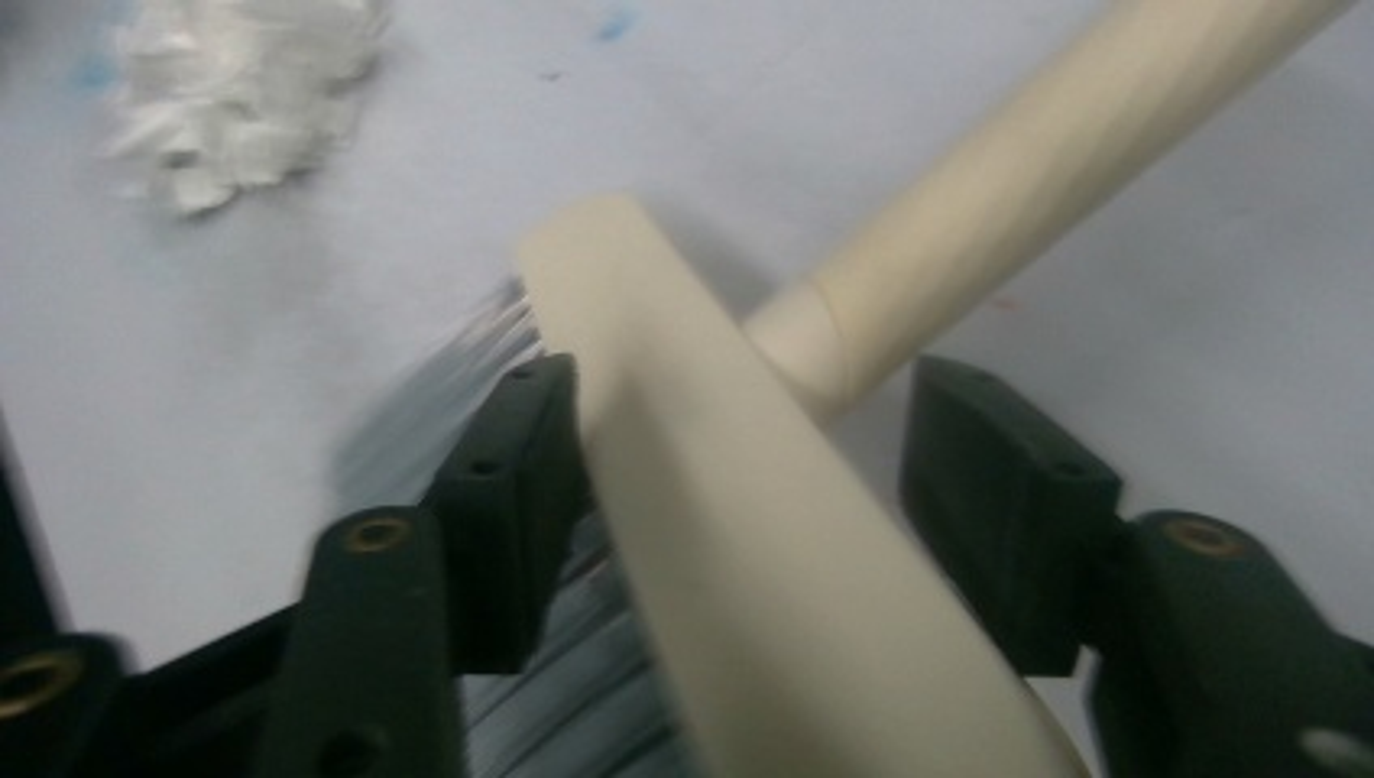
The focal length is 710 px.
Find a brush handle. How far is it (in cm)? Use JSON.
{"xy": [1164, 56], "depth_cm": 10.1}
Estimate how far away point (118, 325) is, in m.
0.221
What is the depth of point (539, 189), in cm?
18.9
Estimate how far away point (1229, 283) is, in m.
0.137
